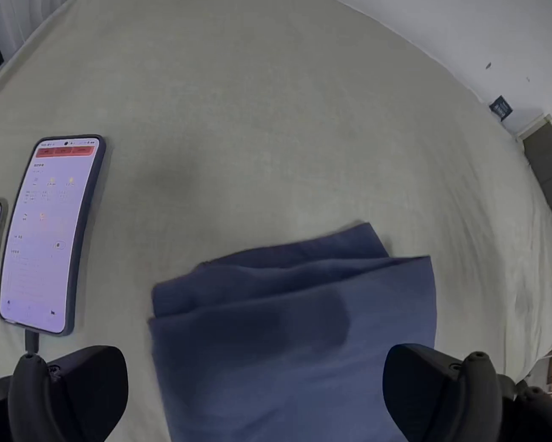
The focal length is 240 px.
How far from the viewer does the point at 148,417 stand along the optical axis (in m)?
0.118

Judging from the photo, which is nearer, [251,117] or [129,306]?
[129,306]

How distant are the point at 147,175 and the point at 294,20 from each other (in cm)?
32.0

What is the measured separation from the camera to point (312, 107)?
23.0cm

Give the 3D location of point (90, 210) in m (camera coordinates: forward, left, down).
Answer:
(0.146, 0.138, -0.009)

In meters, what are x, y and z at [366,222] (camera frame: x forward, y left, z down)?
(0.212, -0.083, 0.001)

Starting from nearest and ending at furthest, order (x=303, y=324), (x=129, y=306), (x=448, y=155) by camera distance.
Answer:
(x=129, y=306), (x=303, y=324), (x=448, y=155)

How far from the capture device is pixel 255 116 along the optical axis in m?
0.207

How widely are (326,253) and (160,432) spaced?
7.62 inches

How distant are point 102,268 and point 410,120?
38.2 cm

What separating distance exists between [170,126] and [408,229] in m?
0.244

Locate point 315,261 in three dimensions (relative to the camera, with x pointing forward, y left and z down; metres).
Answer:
(0.187, -0.031, 0.031)

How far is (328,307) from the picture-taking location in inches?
7.10

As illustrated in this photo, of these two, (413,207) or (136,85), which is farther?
(413,207)

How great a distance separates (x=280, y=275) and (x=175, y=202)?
0.095m

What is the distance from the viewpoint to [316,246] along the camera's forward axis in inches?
7.54

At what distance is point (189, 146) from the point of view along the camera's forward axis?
182 millimetres

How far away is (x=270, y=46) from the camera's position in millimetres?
245

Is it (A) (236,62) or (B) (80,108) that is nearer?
(B) (80,108)

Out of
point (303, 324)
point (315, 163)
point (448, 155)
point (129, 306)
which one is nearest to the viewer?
point (129, 306)

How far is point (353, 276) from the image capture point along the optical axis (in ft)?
0.636

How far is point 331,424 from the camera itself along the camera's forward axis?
15.9 cm

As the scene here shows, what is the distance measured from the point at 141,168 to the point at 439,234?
1.015 feet
